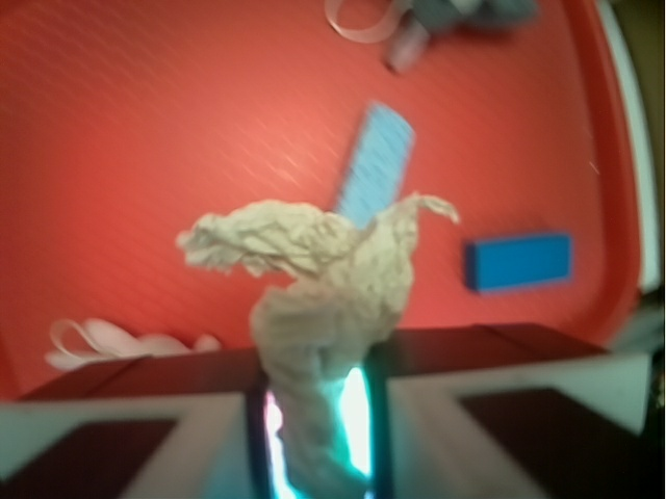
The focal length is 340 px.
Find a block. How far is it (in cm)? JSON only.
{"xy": [517, 261], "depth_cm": 18.6}
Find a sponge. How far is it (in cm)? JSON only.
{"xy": [375, 166], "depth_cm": 16.7}
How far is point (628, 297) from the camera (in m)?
0.20
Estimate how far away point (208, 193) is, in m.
0.18
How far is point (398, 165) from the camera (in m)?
0.17
